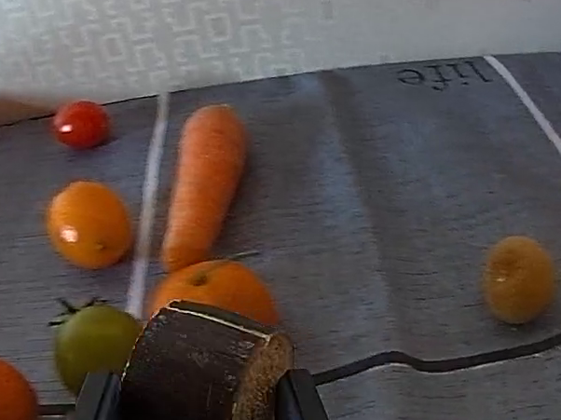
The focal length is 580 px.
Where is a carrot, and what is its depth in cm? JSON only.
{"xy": [212, 142], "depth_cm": 24.1}
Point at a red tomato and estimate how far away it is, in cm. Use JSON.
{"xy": [82, 126], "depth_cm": 29.6}
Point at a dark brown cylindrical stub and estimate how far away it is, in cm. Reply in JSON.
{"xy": [201, 373], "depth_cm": 10.9}
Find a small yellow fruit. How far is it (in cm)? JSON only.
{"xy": [517, 269], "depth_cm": 16.0}
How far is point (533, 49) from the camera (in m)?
0.295
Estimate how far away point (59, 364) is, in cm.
17.3
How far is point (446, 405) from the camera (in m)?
0.153
